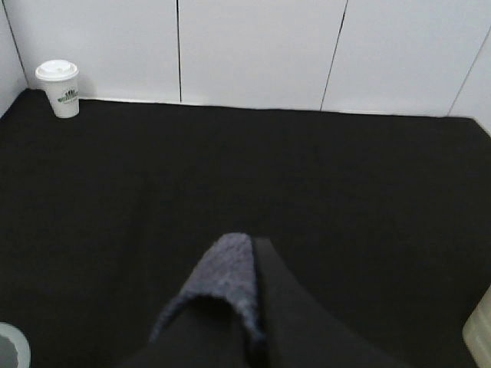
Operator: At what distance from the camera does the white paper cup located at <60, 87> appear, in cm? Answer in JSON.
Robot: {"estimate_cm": 90.7}
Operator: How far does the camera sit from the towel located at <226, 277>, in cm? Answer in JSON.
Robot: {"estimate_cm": 9.2}
